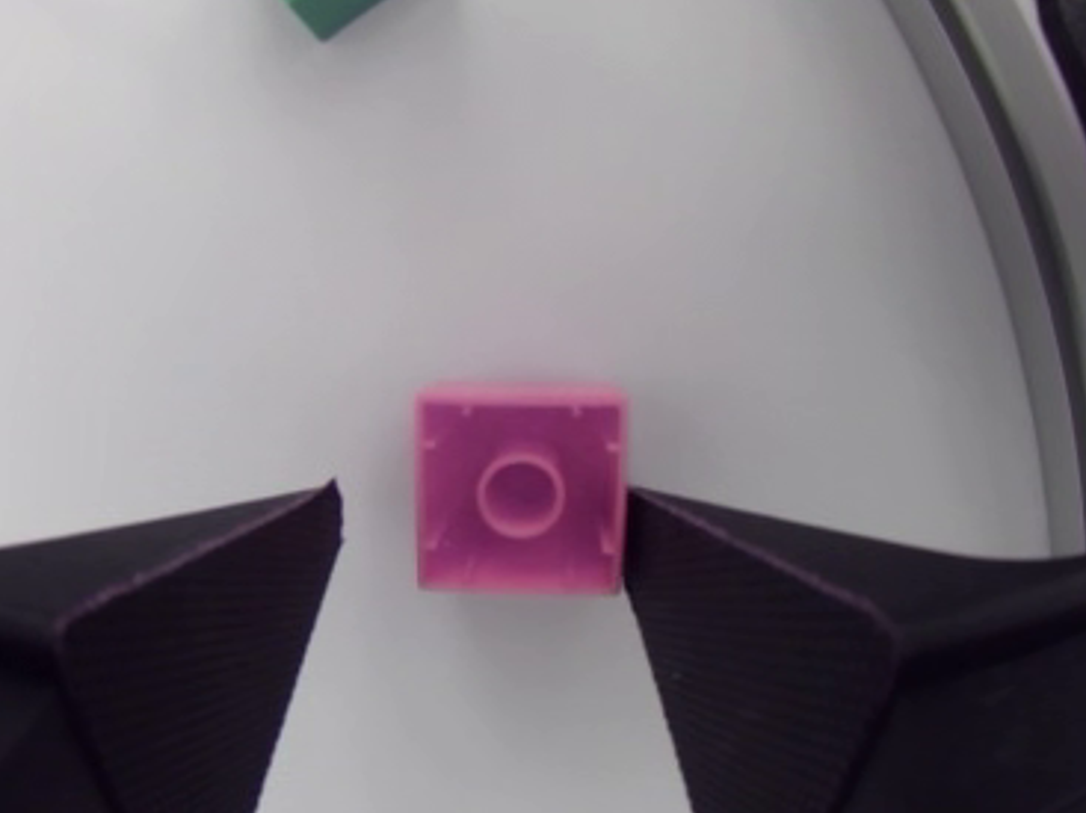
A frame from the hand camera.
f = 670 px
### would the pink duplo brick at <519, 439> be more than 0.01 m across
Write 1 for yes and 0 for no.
1

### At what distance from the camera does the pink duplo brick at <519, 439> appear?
0.096 m.

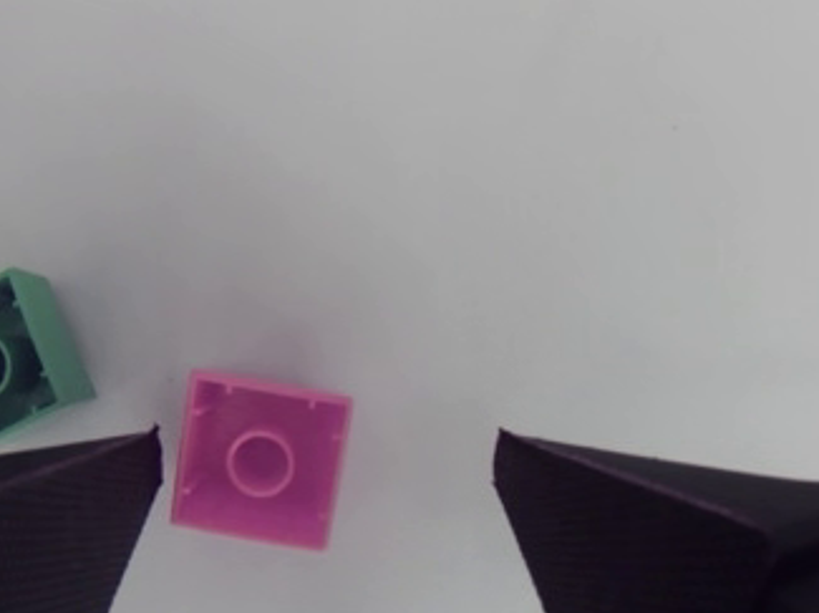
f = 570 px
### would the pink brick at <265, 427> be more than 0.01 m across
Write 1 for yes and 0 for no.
1

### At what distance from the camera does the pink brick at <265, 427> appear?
0.109 m.

